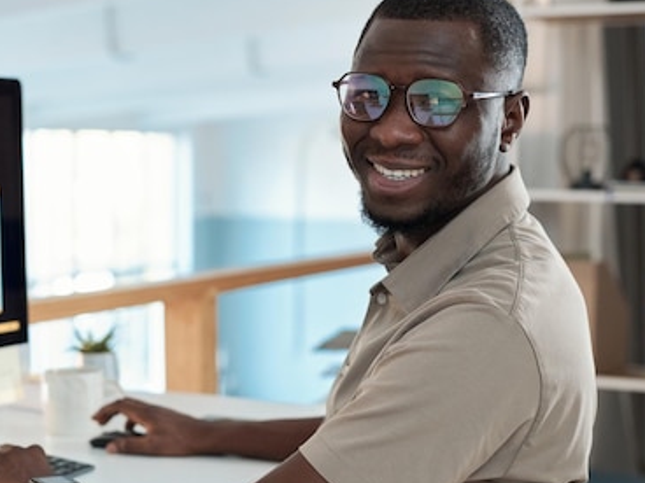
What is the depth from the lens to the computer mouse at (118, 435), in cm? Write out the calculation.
Edge pixels: (92, 447), (138, 431)
Physical size across the view ≈ 7.1 cm
Size in pixels = √((138 - 92)² + (447 - 431)²) = 49 px
Focal length ≈ 1380 px
Depth = focal length × physical size / size in pixels = 1380 × 7.1 / 49 = 200.0 cm
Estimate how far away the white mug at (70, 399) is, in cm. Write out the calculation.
Edge pixels: (74, 367), (74, 438)
Physical size across the view ≈ 10.6 cm
Size in pixels = 438 - 367 = 71 px
Depth = focal length × physical size / size in pixels = 1380 × 10.6 / 71 = 206.0 cm
